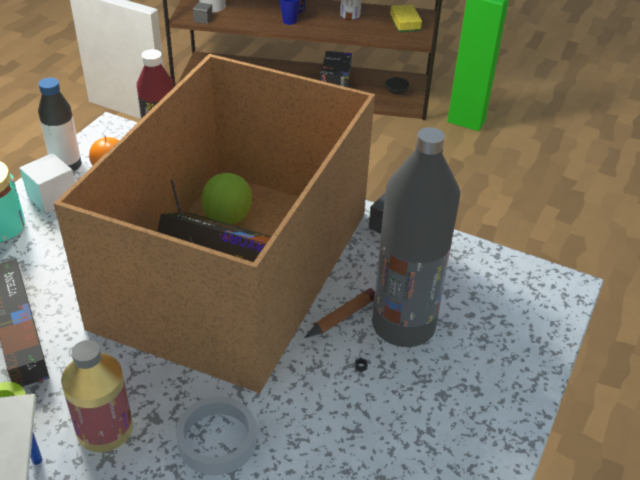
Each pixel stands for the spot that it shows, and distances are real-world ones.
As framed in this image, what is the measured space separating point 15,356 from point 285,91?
1.700 feet

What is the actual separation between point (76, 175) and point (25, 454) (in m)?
0.608

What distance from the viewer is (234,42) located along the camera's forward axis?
308.9 cm

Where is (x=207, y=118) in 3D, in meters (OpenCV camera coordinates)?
(-0.172, -0.186, 1.265)

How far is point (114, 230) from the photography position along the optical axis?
0.946 m

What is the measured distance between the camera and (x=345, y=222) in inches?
47.27

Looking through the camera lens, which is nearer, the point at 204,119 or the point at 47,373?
the point at 47,373

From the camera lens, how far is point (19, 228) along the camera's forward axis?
1234 mm

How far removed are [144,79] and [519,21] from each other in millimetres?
2316

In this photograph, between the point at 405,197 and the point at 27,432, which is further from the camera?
the point at 405,197

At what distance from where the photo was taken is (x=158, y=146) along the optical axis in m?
1.144

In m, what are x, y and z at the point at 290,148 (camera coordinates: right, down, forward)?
(-0.045, -0.140, 1.267)

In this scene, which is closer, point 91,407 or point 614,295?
point 91,407

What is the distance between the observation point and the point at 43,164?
127.7 cm

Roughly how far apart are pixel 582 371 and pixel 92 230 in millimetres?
1383

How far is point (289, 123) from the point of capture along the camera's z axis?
1.237 m

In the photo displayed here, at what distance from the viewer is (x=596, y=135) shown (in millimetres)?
2705

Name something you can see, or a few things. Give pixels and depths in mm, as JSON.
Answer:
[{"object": "box", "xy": [19, 329], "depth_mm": 1055}, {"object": "marker", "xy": [342, 313], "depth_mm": 1121}]
